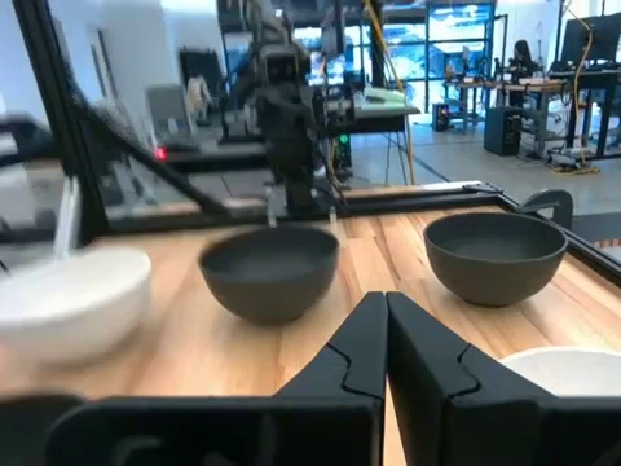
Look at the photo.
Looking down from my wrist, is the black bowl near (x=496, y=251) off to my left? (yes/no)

no

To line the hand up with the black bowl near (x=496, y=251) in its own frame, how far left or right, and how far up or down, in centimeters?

right: 17.1 cm; down: 14.7 cm

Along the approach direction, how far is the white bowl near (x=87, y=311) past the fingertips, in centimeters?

21.6 cm

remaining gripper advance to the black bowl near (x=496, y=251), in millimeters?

386 mm

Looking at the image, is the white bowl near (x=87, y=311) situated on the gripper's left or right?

left

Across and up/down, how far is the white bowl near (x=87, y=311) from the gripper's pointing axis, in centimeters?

left: 23.8 cm; down: 13.1 cm

